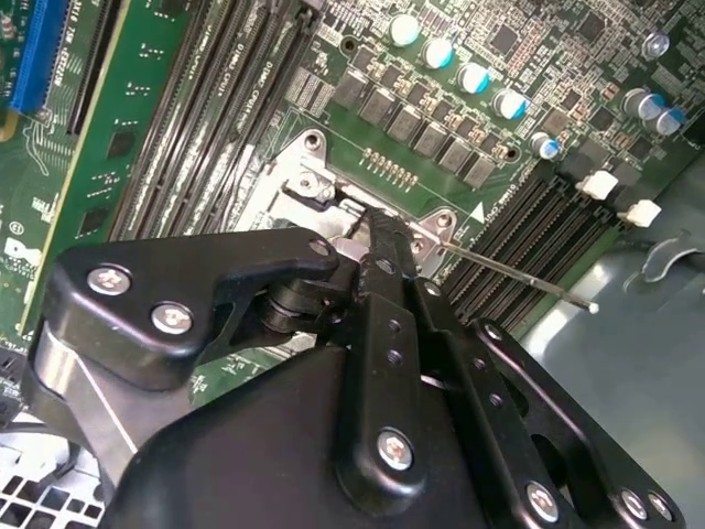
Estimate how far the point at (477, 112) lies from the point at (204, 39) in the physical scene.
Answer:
~89 mm
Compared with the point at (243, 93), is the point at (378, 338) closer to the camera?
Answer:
yes
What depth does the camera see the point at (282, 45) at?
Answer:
~134 mm
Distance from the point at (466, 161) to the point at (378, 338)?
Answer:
~89 mm
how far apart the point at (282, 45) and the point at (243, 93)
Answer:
~19 mm
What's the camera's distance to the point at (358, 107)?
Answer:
~142 mm
